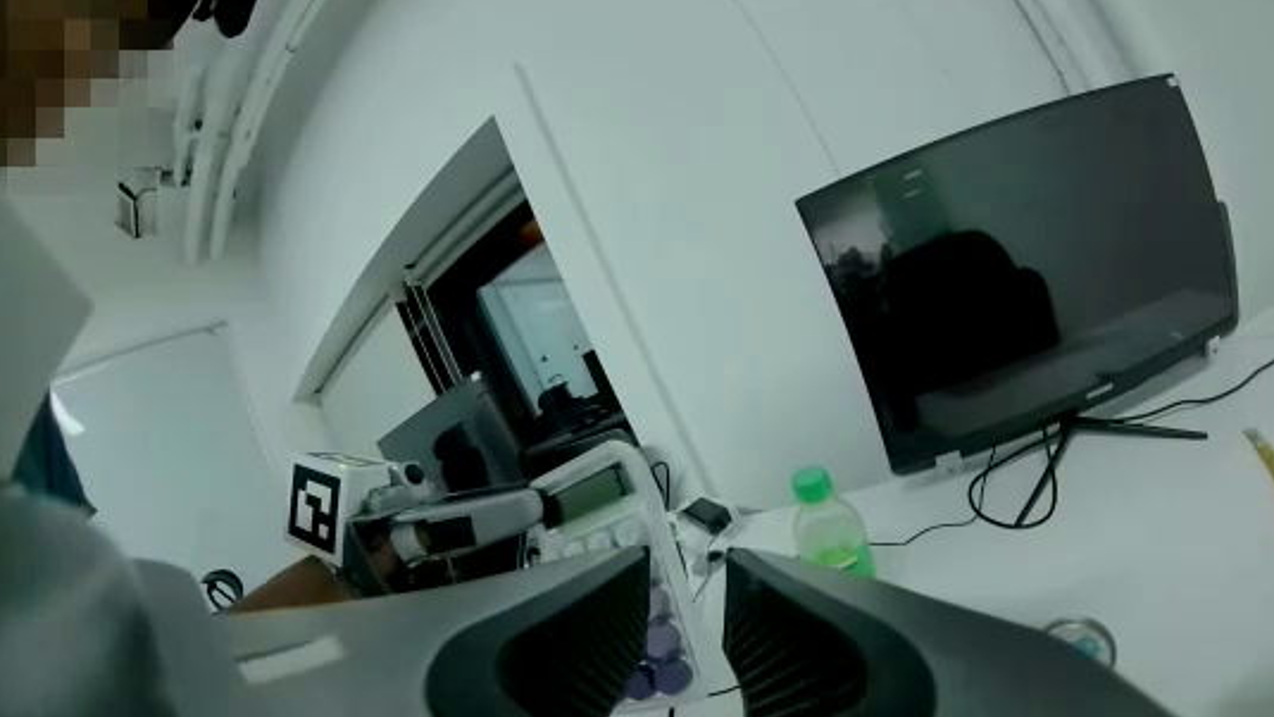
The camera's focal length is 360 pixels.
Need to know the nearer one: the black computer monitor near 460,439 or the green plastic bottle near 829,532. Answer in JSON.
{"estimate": "green plastic bottle"}
